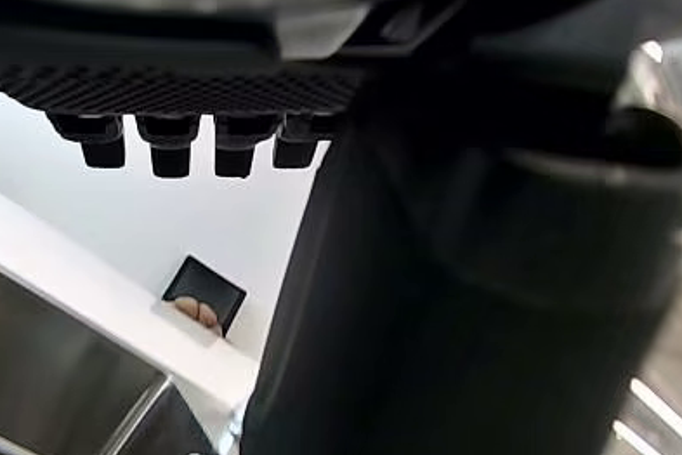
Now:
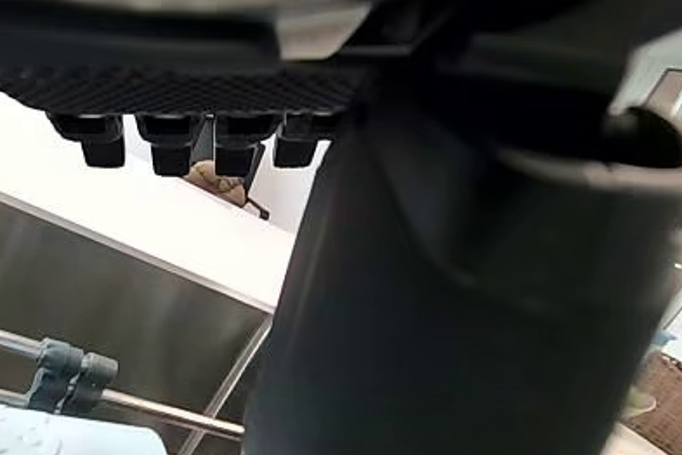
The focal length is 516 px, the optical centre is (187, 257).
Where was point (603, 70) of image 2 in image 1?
on the gripper
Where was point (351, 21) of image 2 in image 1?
on the gripper
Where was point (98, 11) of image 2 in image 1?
on the gripper
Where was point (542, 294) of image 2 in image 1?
on the gripper
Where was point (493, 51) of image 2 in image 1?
on the gripper
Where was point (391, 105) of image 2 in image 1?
on the gripper
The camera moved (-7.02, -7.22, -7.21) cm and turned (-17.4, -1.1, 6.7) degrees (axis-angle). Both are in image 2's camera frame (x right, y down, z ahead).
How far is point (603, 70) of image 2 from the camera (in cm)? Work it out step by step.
In image 1: it moves with the camera, so can't triangulate
Estimated depth ≈ 4.6 cm
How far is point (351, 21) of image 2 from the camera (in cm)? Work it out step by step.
In image 1: it moves with the camera, so can't triangulate
Estimated depth ≈ 4.9 cm
